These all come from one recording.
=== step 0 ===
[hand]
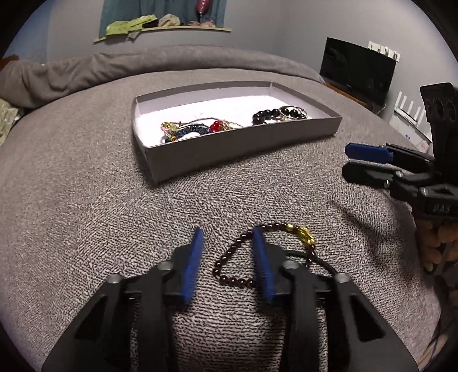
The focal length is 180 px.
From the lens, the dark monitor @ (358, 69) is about 910 mm away.
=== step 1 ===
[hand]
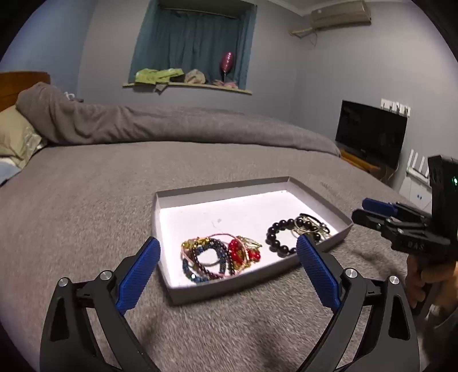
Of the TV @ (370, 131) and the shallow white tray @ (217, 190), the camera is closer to the shallow white tray.
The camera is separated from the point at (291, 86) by 2178 mm.
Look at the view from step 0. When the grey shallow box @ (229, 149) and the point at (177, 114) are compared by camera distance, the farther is the point at (177, 114).
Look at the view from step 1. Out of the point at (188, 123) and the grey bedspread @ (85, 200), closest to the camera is the grey bedspread @ (85, 200).
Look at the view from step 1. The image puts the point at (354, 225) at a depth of 297 mm.
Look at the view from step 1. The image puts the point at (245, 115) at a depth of 1053 mm.
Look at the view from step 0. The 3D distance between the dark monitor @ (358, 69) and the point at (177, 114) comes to 1598 mm.
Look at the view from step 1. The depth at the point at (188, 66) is 2100 mm.
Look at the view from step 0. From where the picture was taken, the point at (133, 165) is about 164 mm away.
